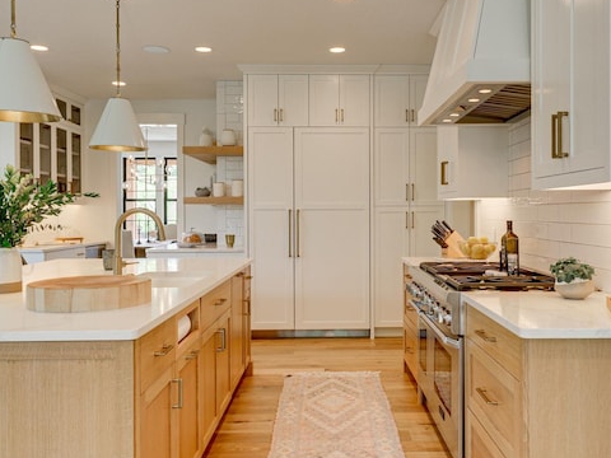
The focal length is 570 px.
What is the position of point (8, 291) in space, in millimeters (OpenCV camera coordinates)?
(-1225, 259, 2415)

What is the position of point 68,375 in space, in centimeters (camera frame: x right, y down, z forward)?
(-69, 43, 170)

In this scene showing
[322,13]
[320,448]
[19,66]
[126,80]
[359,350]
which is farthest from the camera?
[126,80]

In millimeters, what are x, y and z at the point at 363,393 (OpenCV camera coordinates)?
(379, 1070, 3699)

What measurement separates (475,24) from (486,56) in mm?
178

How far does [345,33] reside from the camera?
168 inches

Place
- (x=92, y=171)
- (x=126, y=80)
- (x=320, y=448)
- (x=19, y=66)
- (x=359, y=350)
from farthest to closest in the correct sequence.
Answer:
(x=92, y=171) → (x=126, y=80) → (x=359, y=350) → (x=320, y=448) → (x=19, y=66)

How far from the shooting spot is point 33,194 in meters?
2.34

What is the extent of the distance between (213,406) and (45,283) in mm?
1145

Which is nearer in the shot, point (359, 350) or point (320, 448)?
point (320, 448)

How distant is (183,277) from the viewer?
319 centimetres

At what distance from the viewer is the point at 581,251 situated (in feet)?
8.22

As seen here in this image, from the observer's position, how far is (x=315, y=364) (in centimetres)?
446

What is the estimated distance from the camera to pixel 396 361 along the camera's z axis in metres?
4.49

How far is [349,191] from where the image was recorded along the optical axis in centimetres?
528

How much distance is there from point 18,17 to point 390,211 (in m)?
3.33

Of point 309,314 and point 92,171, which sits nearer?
point 309,314

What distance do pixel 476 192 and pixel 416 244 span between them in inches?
71.2

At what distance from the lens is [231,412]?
136 inches

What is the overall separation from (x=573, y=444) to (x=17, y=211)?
83.8 inches

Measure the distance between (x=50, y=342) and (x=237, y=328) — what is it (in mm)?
2033

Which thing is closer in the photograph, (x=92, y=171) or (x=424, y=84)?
(x=424, y=84)

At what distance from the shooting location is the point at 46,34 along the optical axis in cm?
436
